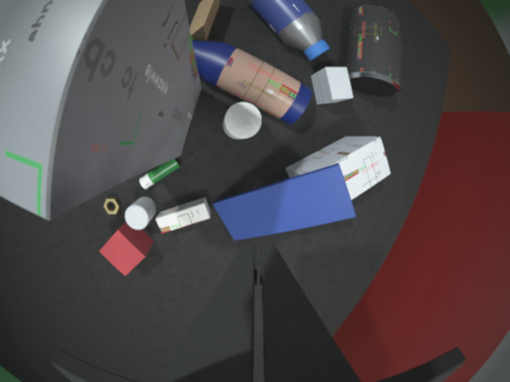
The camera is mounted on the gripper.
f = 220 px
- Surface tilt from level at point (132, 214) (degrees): 0
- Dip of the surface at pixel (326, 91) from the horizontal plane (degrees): 89
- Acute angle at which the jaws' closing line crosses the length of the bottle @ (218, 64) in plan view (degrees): 27
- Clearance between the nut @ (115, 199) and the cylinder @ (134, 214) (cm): 1.9
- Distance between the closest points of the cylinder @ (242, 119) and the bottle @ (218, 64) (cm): 0.6
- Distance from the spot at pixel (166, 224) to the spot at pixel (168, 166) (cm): 6.3
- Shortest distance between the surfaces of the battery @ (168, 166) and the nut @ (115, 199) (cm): 4.1
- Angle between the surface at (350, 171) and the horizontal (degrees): 0
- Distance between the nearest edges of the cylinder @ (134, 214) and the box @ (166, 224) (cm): 0.5
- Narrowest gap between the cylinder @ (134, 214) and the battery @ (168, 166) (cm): 1.1
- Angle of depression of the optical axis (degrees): 73
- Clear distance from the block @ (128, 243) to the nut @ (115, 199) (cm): 1.6
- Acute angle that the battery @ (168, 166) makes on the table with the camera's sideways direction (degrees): 29
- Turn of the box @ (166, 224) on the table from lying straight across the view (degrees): 16
